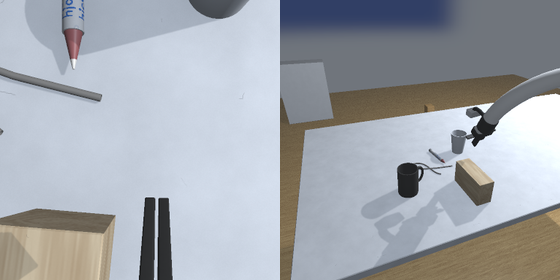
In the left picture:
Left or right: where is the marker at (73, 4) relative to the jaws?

Left for the marker at (73, 4).

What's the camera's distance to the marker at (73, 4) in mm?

The camera is 253 mm from the marker at (73, 4).

